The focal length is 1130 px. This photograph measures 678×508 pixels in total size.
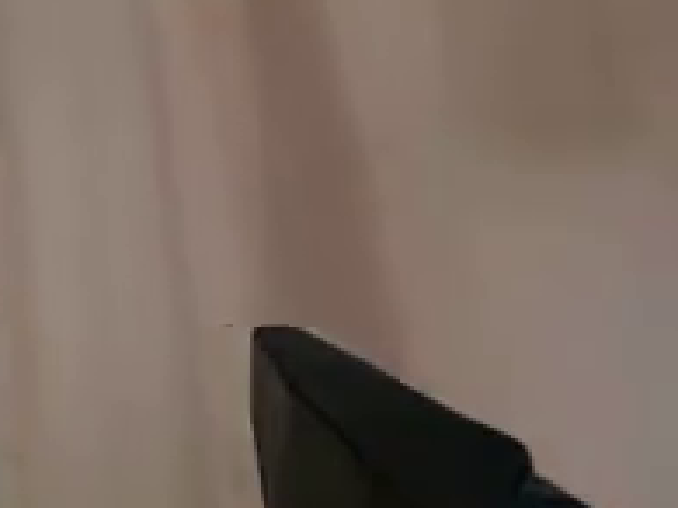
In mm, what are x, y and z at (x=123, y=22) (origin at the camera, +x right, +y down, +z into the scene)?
(-55, -59, 283)

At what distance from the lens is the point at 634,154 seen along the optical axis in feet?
0.956

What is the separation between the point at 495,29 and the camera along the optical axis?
29.3cm

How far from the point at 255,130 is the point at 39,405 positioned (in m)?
0.086

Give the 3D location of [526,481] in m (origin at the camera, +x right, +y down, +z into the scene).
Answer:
(0.012, 0.015, 0.081)

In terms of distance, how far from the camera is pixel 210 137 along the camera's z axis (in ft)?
0.923

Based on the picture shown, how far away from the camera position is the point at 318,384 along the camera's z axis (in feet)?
0.306

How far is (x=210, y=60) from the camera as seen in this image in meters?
0.284

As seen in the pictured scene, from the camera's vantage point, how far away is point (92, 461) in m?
0.266

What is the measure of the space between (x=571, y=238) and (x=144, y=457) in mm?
114

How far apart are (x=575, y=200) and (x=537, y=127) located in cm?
2.0

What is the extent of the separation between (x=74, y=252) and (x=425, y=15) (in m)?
0.106

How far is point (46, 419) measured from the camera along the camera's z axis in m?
0.266

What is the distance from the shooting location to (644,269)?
28.8cm

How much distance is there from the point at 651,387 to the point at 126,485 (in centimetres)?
12.3

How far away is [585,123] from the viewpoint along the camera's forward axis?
291mm

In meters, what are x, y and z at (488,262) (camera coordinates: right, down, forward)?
(0.034, 0.002, 0.284)

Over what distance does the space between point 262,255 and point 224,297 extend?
14mm
